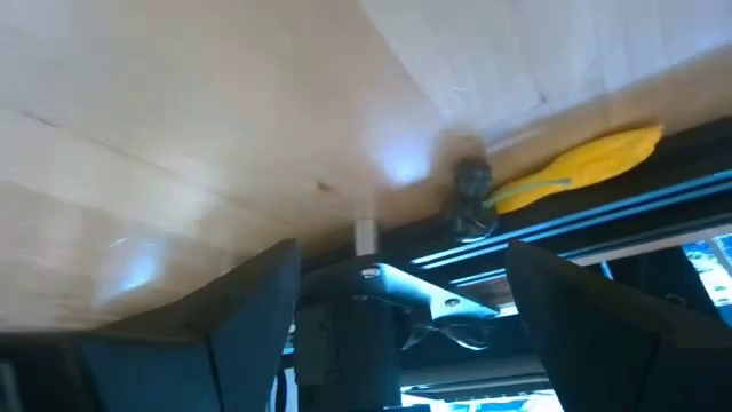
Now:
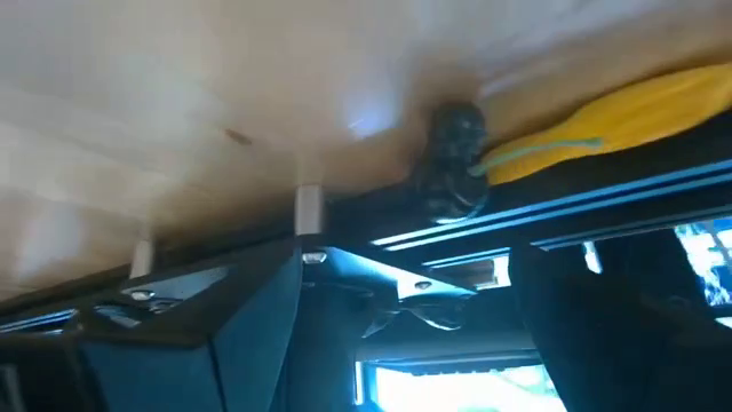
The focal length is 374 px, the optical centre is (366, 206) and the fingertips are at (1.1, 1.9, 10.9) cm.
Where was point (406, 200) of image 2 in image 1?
[438, 226]
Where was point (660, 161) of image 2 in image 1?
[619, 190]
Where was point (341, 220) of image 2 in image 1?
[390, 244]
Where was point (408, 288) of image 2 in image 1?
[440, 306]
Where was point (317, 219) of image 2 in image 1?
[372, 243]
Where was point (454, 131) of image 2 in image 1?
[470, 177]
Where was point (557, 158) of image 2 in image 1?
[543, 193]
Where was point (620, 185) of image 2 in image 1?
[590, 210]
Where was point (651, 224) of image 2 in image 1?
[629, 241]
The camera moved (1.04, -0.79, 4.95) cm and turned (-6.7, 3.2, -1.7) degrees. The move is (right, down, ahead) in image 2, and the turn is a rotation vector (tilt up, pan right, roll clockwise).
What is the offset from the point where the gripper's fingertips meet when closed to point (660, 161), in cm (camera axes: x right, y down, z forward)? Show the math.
In image 1: (619, 190)
Lens distortion: small
Corrected for the turn = (619, 190) rotated by (6.7, -3.2, 1.7) degrees = (593, 154)
Parallax in x = 593 - 660 = -67 px
Pixels from centre = 593 - 366 = 227 px
Depth = (focal length · move right - pixels from centre · move ahead) / parallax = (374 · 1.04 - 227 · 4.95) / (-67) = (388.96 - 1123.65) / (-67) = -734.69 / (-67) = 11.0 cm
Right of the camera = (x - centre x) · depth / focal length = (660 - 366) · 11.0 / 374 = 8.6 cm
Down from the camera = (y - centre y) · depth / focal length = (161 - 206) · 11.0 / 374 = -1.3 cm
Offset = (right, down, depth) - fingertips = (8.6, -1.3, 11.0) - (1.1, 1.9, 10.9) = (7.5, -3.2, 0.1) cm
Between the fingers? no
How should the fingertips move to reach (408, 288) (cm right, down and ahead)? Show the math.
In image 1: (440, 306)
Lens distortion: small
Corrected for the turn = (440, 306) rotated by (6.7, -3.2, 1.7) degrees = (415, 261)
Parallax in y = 261 - 288 = -27 px
Pixels from centre = 261 - 206 = 55 px
Depth = (focal length · move down - pixels from centre · move ahead) / parallax = (374 · (-0.79) - 55 · 4.95) / (-27) = (-295.46 - 272.25) / (-27) = -567.71 / (-27) = 21.0 cm
Right of the camera = (x - centre x) · depth / focal length = (408 - 366) · 21.0 / 374 = 2.4 cm
Down from the camera = (y - centre y) · depth / focal length = (288 - 206) · 21.0 / 374 = 4.6 cm
Offset = (right, down, depth) - fingertips = (2.4, 4.6, 21.0) - (1.1, 1.9, 10.9) = (1.3, 2.7, 10.1) cm
Between the fingers? no
